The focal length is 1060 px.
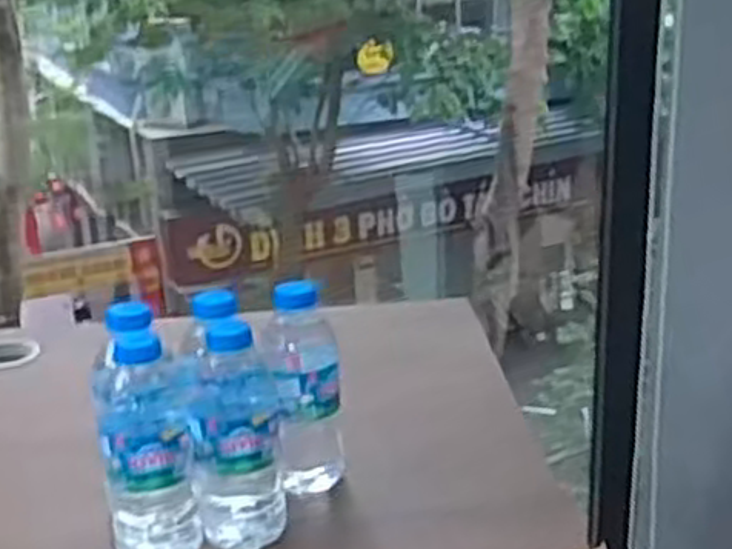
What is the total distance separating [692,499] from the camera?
1368 millimetres

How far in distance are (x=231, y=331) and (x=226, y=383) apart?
0.04 metres

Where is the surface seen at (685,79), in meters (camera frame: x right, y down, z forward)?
(0.378, -0.231, 1.225)

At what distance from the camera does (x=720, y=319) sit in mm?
1271

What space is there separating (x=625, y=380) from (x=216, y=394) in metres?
0.83

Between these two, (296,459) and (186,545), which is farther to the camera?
(296,459)

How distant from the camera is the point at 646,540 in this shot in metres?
1.46

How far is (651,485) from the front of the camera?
56.29 inches

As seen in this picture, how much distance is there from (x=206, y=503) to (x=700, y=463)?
2.616 feet

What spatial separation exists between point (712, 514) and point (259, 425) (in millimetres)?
826

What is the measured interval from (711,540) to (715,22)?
2.176 feet

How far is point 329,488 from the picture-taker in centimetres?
84.1

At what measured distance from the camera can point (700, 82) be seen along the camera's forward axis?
1207 mm

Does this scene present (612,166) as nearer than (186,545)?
No

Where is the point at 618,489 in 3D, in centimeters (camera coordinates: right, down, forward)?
(36.2, 30.8, 149.4)

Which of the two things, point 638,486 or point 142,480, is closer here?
point 142,480

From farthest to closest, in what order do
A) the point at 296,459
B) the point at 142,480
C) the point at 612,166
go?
1. the point at 612,166
2. the point at 296,459
3. the point at 142,480

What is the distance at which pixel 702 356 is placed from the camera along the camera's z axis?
1311mm

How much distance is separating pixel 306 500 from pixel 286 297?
0.16 metres

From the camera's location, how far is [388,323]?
3.438ft

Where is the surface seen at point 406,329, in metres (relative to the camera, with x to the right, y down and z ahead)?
(0.041, 0.055, 1.048)

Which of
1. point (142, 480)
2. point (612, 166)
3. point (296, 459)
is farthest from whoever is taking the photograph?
point (612, 166)

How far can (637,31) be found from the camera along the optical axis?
1268 mm
